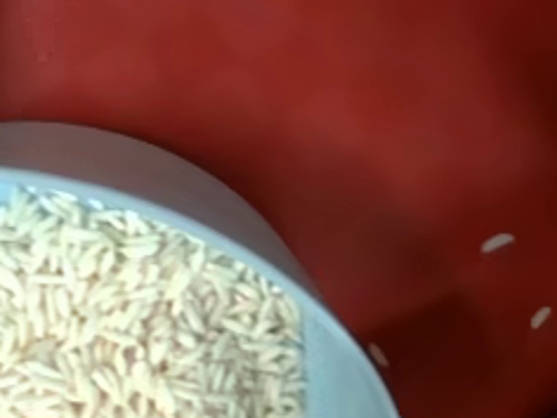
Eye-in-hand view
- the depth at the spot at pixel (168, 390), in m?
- Its depth is about 0.136 metres.
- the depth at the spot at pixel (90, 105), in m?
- Its depth is about 0.133 metres.
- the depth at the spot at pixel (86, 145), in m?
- Its depth is about 0.120 metres.
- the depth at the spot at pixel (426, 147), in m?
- Its depth is about 0.139 metres.
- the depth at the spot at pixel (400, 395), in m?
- Its depth is about 0.165 metres.
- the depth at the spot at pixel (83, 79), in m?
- Its depth is about 0.131 metres.
